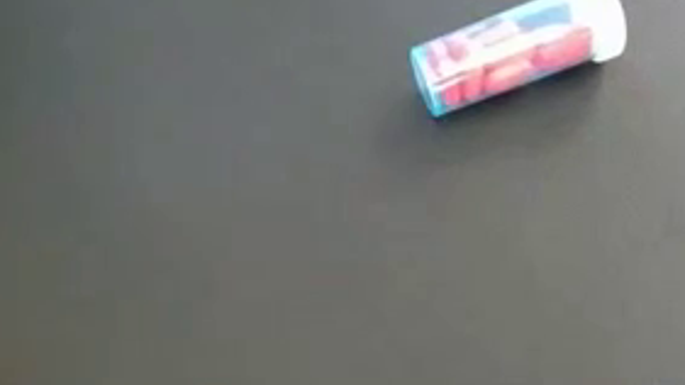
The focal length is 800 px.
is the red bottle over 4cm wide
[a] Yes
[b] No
[b]
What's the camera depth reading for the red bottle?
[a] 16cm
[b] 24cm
[b]
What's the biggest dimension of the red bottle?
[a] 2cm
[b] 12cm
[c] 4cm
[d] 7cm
[d]
